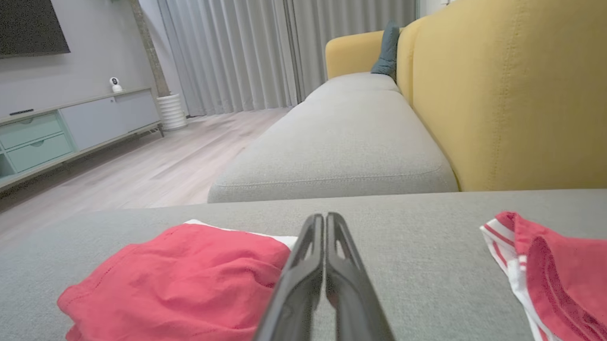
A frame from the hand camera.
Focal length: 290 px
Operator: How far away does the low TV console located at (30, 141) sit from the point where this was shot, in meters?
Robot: 1.945 m
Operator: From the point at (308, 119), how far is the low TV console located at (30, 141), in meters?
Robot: 1.994 m
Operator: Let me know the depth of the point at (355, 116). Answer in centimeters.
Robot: 97.9 cm
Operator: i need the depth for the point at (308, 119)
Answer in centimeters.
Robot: 101.8 cm
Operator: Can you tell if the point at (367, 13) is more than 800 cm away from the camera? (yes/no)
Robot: no
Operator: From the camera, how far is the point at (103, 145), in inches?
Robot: 96.7 in
